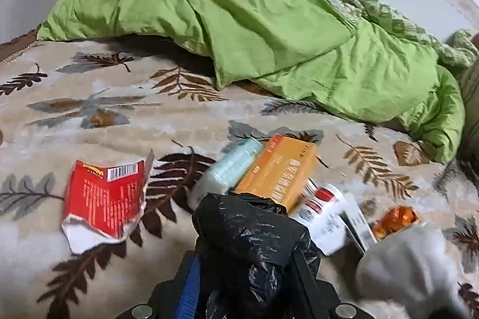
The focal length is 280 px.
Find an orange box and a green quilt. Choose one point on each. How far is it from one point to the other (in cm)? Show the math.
Orange box: at (281, 169), depth: about 24.9 cm
Green quilt: at (279, 17), depth: about 45.1 cm
Difference in the image plane: about 30.1 cm
Depth difference = 45.1 - 24.9 = 20.2 cm
Total distance = sqrt(difference in the image plane^2 + depth difference^2) = sqrt(30.1^2 + 20.2^2) = 36.2 cm
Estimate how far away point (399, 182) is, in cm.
40.6
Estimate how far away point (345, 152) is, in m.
0.43
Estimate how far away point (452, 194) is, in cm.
44.3
